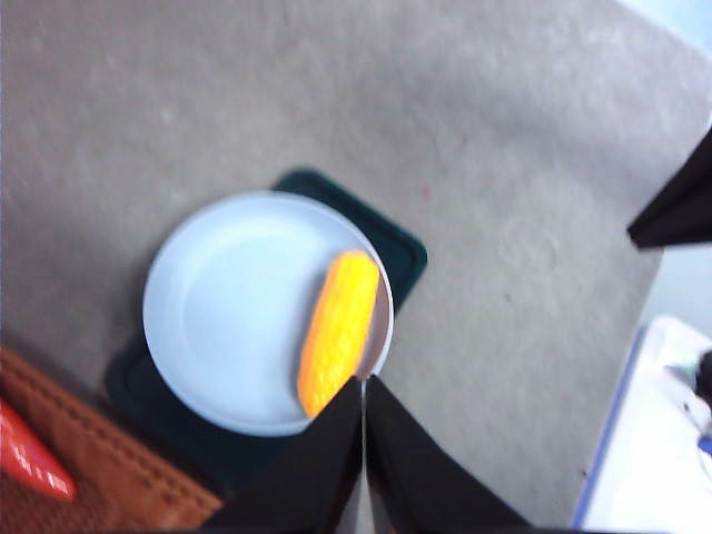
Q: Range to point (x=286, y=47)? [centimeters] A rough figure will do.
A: 59
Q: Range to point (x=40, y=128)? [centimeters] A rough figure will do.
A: 49
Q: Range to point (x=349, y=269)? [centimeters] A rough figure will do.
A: 43
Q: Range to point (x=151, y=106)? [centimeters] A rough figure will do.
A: 52
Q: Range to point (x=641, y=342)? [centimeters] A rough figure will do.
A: 51
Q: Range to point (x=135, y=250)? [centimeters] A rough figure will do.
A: 45
